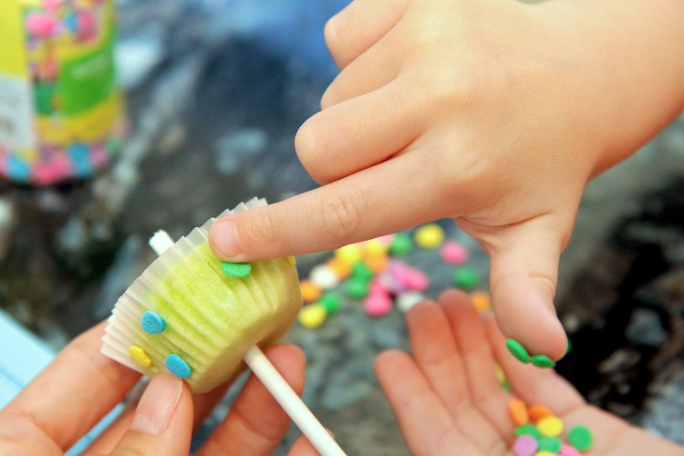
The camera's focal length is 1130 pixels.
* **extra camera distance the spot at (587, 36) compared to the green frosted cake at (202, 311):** 39 millimetres
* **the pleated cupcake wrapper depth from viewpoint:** 247 millimetres
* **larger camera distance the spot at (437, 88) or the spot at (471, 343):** the spot at (471, 343)
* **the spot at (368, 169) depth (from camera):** 253 millimetres
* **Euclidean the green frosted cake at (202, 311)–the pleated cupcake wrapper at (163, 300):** 9 millimetres
